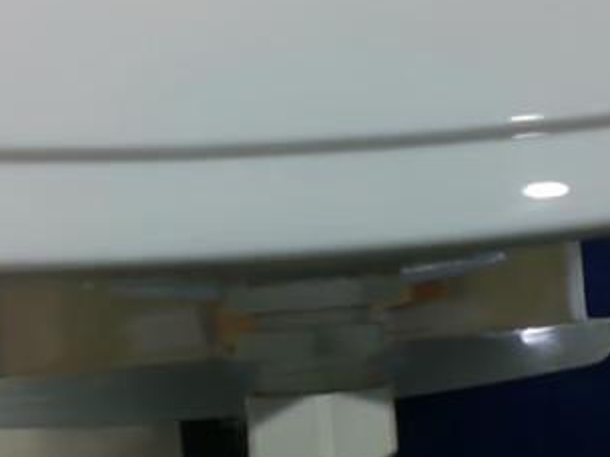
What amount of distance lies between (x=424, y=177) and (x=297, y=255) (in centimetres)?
2.2

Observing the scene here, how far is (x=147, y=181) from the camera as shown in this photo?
130 mm

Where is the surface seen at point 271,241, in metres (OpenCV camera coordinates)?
(-0.005, 0.002, 0.131)

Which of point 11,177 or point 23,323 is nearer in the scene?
point 11,177

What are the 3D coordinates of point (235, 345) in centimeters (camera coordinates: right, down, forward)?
(-1.3, 2.2, 16.9)

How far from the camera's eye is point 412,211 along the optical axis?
0.133 meters

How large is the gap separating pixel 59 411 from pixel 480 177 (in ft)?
0.306

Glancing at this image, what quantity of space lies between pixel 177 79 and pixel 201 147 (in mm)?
10

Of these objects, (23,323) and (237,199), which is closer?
(237,199)

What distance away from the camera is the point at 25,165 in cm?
12.8

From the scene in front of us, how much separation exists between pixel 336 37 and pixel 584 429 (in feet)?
0.781

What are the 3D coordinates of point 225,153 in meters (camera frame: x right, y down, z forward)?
(-0.011, -0.011, 0.130)

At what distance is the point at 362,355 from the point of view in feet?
0.536

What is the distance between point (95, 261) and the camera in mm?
130

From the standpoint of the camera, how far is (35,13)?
128mm

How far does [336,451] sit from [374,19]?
7.4 centimetres

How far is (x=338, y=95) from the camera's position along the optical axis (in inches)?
5.18

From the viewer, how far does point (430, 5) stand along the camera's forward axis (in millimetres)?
133

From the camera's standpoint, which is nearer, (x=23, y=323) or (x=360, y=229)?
(x=360, y=229)

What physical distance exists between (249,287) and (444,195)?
0.044 m

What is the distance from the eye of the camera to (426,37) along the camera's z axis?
133 millimetres
